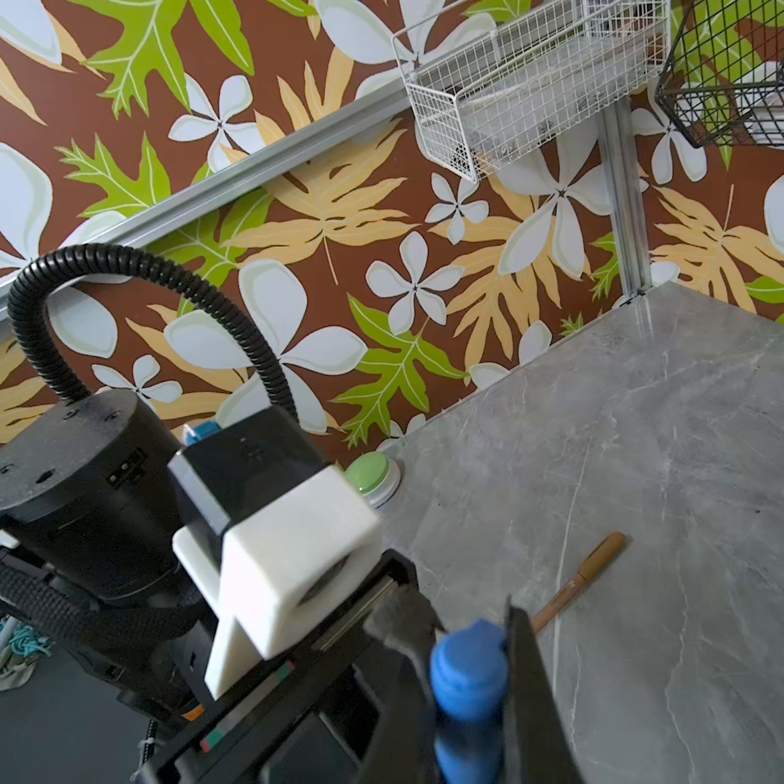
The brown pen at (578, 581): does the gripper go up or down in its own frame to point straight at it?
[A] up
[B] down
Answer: [B]
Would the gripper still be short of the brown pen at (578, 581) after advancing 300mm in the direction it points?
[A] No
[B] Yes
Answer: [A]
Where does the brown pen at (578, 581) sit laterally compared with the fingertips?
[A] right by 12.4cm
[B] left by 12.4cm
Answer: [A]
